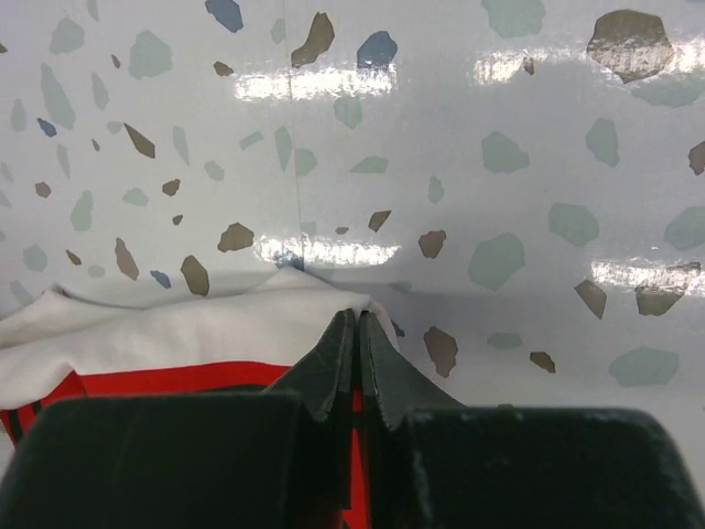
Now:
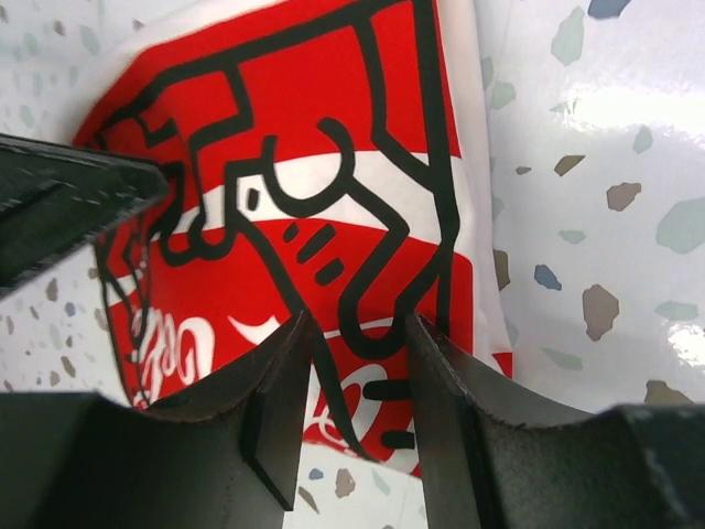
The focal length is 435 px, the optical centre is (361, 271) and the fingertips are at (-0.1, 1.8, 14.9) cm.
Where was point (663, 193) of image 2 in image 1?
[465, 236]
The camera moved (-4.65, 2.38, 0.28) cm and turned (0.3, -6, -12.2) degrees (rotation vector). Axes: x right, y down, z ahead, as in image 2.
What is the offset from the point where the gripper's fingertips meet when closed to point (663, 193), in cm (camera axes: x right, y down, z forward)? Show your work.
Match in image 1: (465, 236)
Lens distortion: small
With the camera's turn undone = (465, 236) rotated by (-0.3, 6, 12.2) degrees = (519, 266)
Disparity in x = 519 - 663 = -144 px
Pixels from centre = 519 - 361 = 158 px
Depth = (focal length * move right - pixels from centre * move ahead) / disparity = (435 * (-4.65) - 158 * 0.28) / (-144) = (-2022.75 - 44.24) / (-144) = -2066.99 / (-144) = 14.4 cm
Right of the camera: about 10.2 cm
Down from the camera: about -2.6 cm
Offset = (right, down, depth) - fingertips = (10.2, -2.6, 14.4) - (-0.1, 1.8, 14.9) = (10.3, -4.4, -0.5) cm
Would the fingertips close on that exact spot? no
